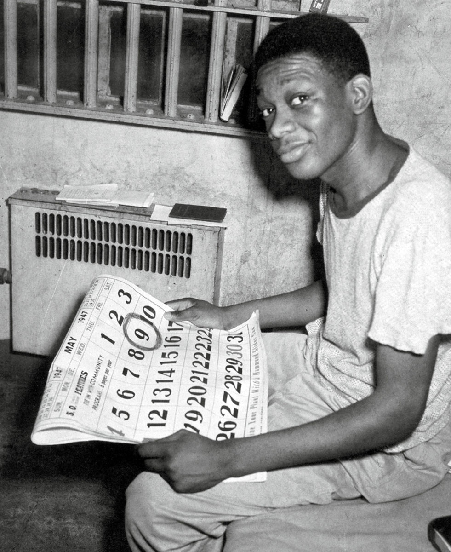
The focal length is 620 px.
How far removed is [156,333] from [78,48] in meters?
0.96

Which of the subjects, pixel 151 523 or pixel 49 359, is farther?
pixel 49 359

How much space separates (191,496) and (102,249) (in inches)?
39.0

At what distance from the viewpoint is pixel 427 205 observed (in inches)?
37.7

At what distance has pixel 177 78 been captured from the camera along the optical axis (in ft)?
5.52

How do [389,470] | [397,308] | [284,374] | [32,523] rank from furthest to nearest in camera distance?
[32,523]
[284,374]
[389,470]
[397,308]

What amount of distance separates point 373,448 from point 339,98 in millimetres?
595

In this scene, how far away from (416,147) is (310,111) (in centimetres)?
76

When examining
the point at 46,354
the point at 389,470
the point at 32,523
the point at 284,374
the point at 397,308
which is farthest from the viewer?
the point at 46,354

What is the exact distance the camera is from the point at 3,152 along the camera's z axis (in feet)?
6.17

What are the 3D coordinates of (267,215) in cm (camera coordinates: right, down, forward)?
(12, -18, 186)

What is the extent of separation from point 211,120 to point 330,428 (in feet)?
3.30

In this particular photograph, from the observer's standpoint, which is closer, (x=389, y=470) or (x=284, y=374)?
(x=389, y=470)

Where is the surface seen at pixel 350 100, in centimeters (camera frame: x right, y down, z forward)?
(22, -30, 108)

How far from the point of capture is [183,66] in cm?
177

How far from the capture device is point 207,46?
68.3 inches

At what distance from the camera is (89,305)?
125 centimetres

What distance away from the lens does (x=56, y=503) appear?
171 centimetres

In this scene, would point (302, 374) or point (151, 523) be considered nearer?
point (151, 523)

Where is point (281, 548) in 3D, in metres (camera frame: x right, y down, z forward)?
(0.09, 0.43, 0.99)

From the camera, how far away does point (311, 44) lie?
105cm

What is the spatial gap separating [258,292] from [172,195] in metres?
0.40

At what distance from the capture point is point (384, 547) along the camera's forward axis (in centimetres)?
100
